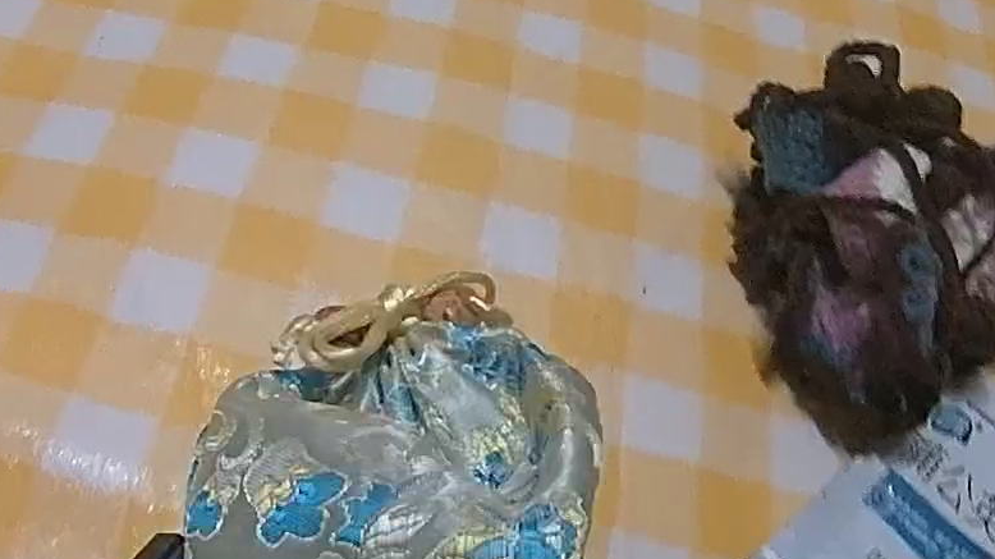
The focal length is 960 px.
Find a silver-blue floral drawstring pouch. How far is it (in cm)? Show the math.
Location: (393, 494)
Endpoints: (184, 525), (580, 556)
Span in pixels = √((580 - 184)² + (556 - 525)²) = 397 px
Real span ≈ 5.6 cm
Depth = focal length · real span / span in pixels = 960 · 5.6 / 397 = 13.5 cm
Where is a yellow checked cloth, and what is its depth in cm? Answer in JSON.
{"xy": [193, 9], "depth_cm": 26.0}
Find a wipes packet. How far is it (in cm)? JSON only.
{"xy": [953, 528], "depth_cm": 18.7}
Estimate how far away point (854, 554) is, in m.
0.185
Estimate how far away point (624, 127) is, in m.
0.253
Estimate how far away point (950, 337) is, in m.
0.193
